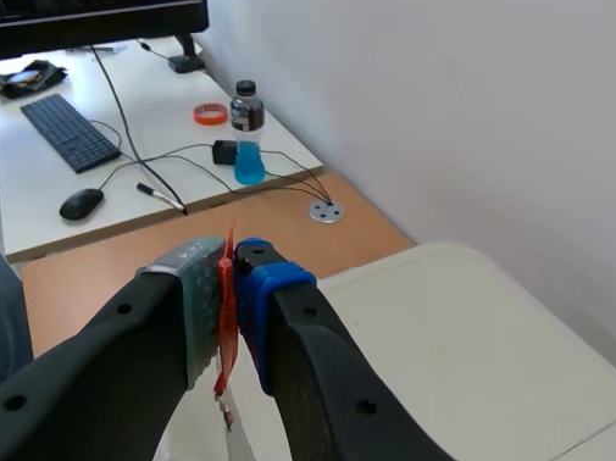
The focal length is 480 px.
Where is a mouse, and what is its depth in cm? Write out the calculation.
Location: (84, 201)
Edges: (66, 219), (96, 189)
Apparent size = √((96 − 66)² + (219 − 189)²) = 42 px
Physical size ≈ 9.1 cm
Distance from the camera = focal length × physical size ÷ apparent size = 480 × 9.1 ÷ 42 = 104.0 cm
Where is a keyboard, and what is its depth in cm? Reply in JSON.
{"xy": [77, 140], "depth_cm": 115.9}
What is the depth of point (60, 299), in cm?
81.9
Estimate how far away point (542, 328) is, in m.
0.511
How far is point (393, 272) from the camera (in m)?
0.571
